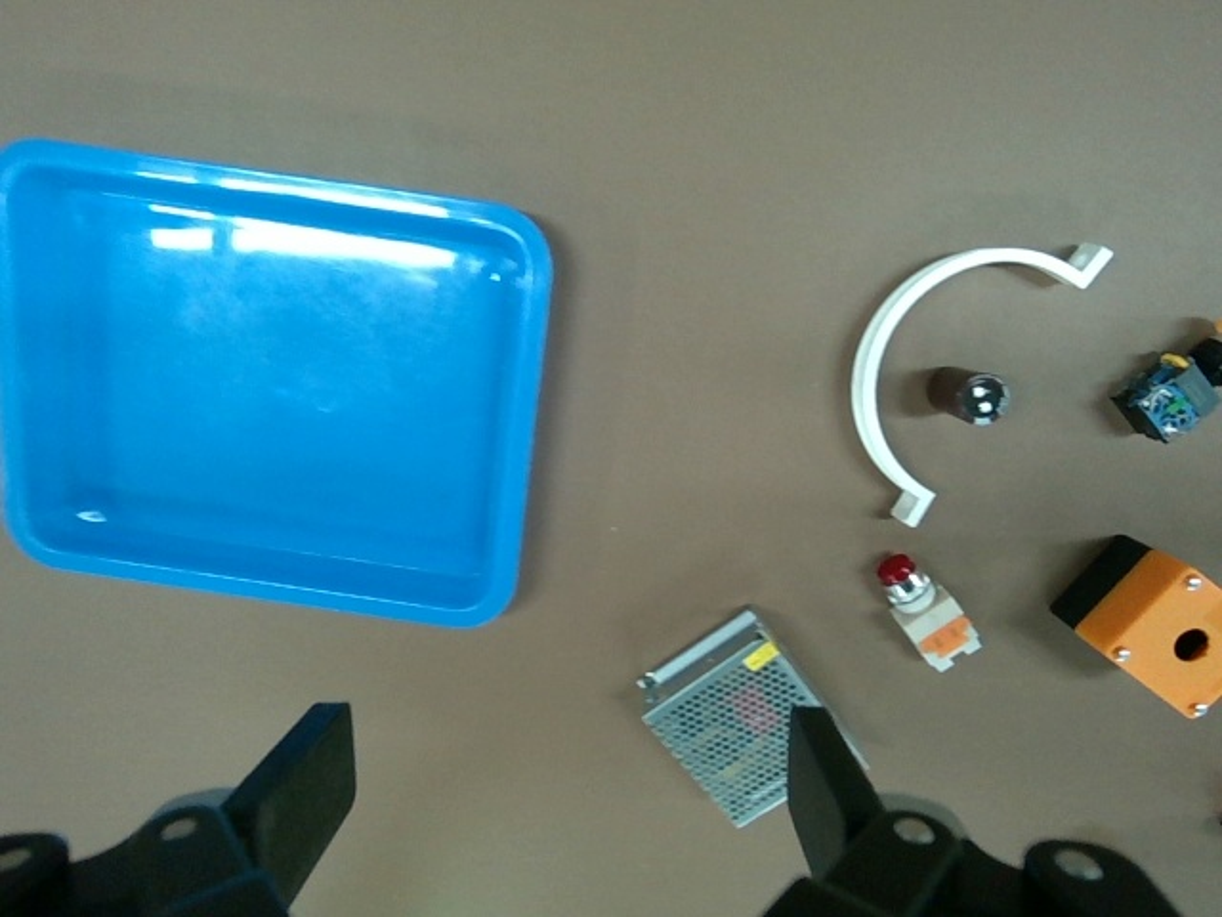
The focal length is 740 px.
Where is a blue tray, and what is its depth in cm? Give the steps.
Location: (270, 377)
Edge pixels: (227, 591), (285, 176)
Apparent span = √((285 − 227)² + (591 − 176)²) = 419 px
Actual span ≈ 26.2 cm
Distance = focal length × actual span ÷ apparent span = 740 × 26.2 ÷ 419 = 46.3 cm
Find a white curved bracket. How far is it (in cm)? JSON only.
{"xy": [1089, 258], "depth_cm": 43.3}
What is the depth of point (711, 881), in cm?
56.4
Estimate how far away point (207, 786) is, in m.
0.551
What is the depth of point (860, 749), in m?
0.535
